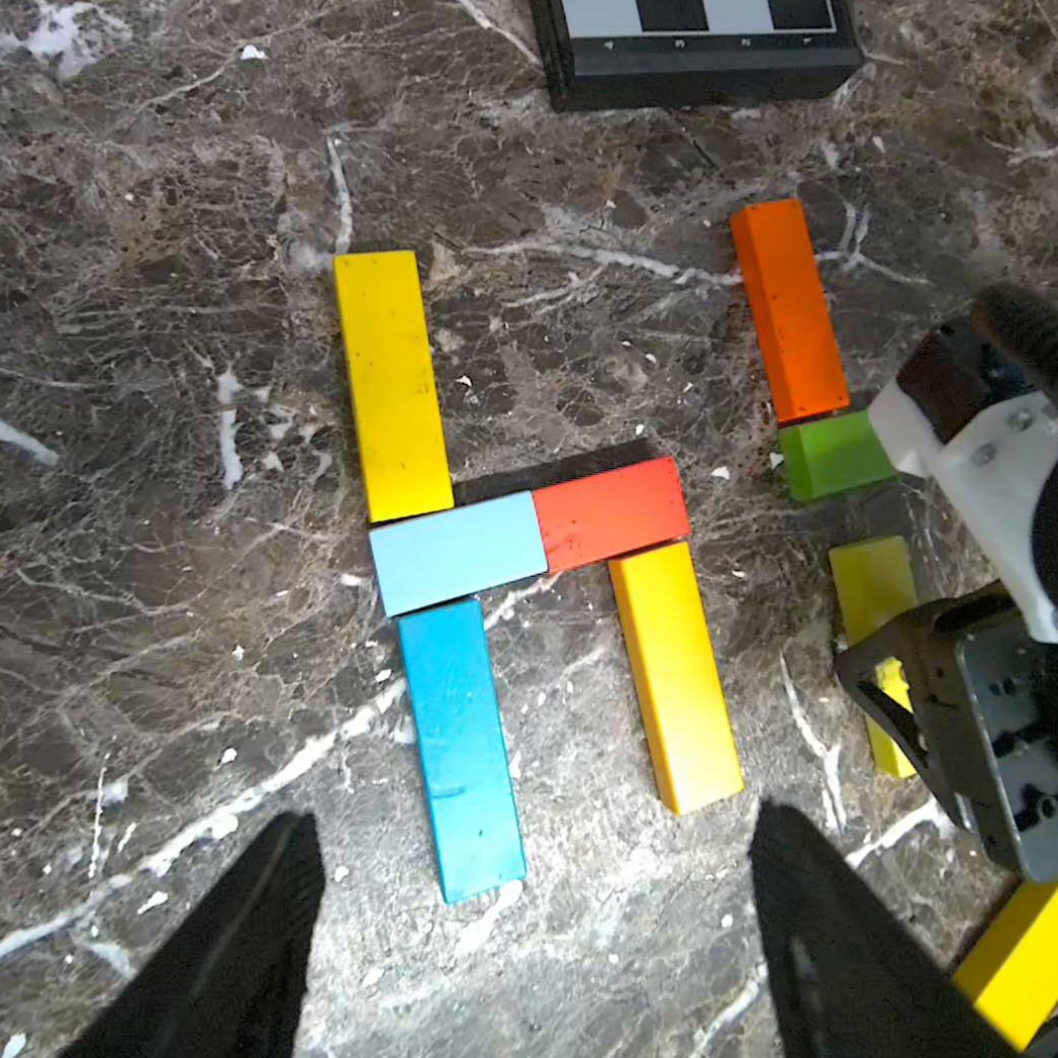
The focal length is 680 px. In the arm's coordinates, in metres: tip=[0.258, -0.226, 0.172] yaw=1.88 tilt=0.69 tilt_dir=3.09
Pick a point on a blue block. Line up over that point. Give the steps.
Blue block: pixel (445, 640)
Spot straight below the gripper: (409, 686)
Gap right in the image ≈ 0.012 m
Gap up in the image ≈ 0.014 m
Image right, in the arm's axes = (cos(yaw), sin(yaw)) = (cos(1.88), sin(1.88)) = (-0.304, 0.953)
Image up, in the arm's axes = (-sin(yaw), cos(yaw)) = (-0.953, -0.304)
Move = gap right × image right + gap up × image up = 0.012 × (-0.304, 0.953) + 0.014 × (-0.953, -0.304) = (-0.017, 0.007) m
Target = tip + move = (0.258, -0.226) + (-0.017, 0.007) = (0.241, -0.219) m
Distance to move = √((-0.017)² + 0.007²) = 0.018 m
Lined up already (within 0.02 m)? 0.018 < 0.02, so yes
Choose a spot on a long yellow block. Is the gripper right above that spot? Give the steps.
Long yellow block: pixel (680, 694)
Spot straight below the gripper: (409, 686)
Gap right in the image ≈ 0.102 m
Gap up in the image ≈ -0.007 m
Image right, in the arm's axes = (cos(yaw), sin(yaw)) = (cos(1.88), sin(1.88)) = (-0.304, 0.953)
Image up, in the arm's axes = (-sin(yaw), cos(yaw)) = (-0.953, -0.304)
Move = gap right × image right + gap up × image up = 0.102 × (-0.304, 0.953) + (-0.007) × (-0.953, -0.304) = (-0.024, 0.099) m
Target = tip + move = (0.258, -0.226) + (-0.024, 0.099) = (0.234, -0.127) m
Distance to move = √((-0.024)² + 0.099²) = 0.102 m
Lined up (within 0.02 m)? 0.102 ≥ 0.02, so no
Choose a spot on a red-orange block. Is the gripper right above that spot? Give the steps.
Red-orange block: pixel (768, 227)
Spot straight below the gripper: (409, 686)
Gap right in the image ≈ 0.149 m
Gap up in the image ≈ 0.174 m
Image right, in the arm's axes = (cos(yaw), sin(yaw)) = (cos(1.88), sin(1.88)) = (-0.304, 0.953)
Image up, in the arm's axes = (-sin(yaw), cos(yaw)) = (-0.953, -0.304)
Move = gap right × image right + gap up × image up = 0.149 × (-0.304, 0.953) + 0.174 × (-0.953, -0.304) = (-0.211, 0.089) m
Target = tip + move = (0.258, -0.226) + (-0.211, 0.089) = (0.047, -0.137) m
Distance to move = √((-0.211)² + 0.089²) = 0.229 m
Lined up (within 0.02 m)? 0.229 ≥ 0.02, so no
